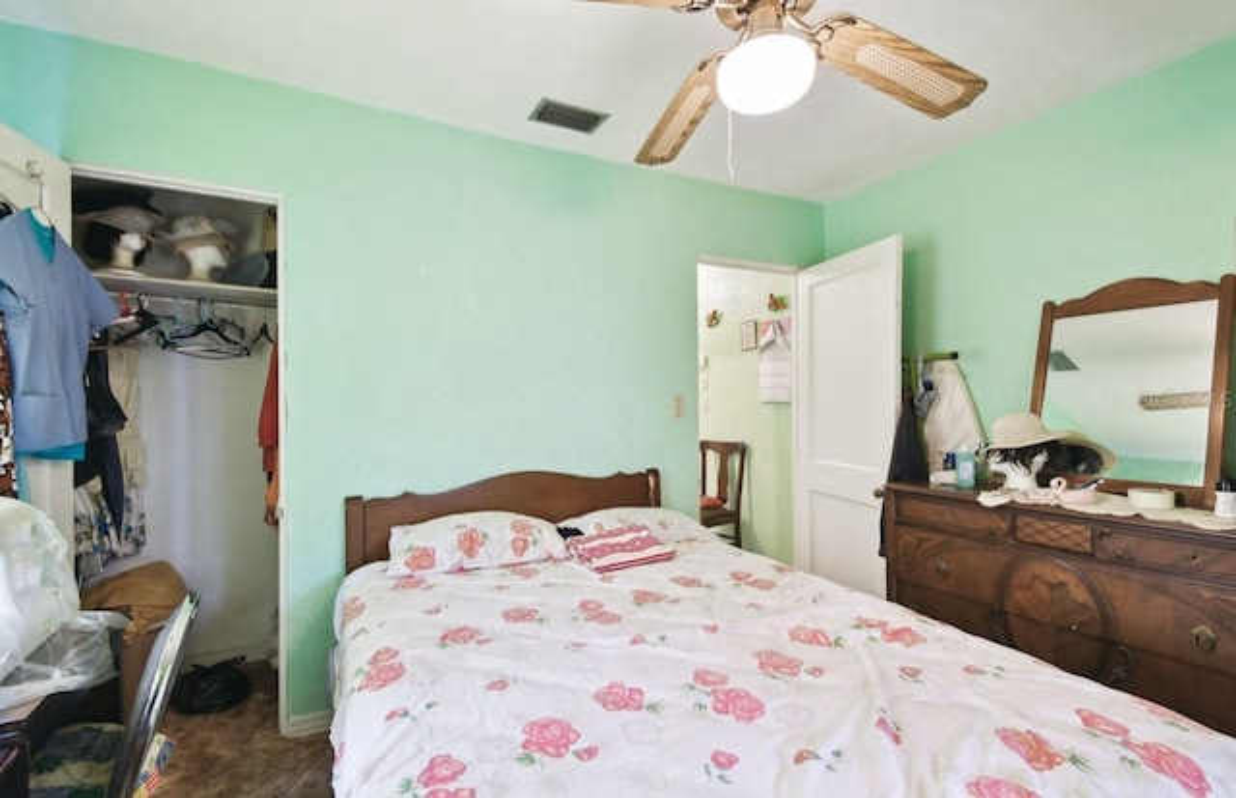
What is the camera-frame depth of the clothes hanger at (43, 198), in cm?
162.6
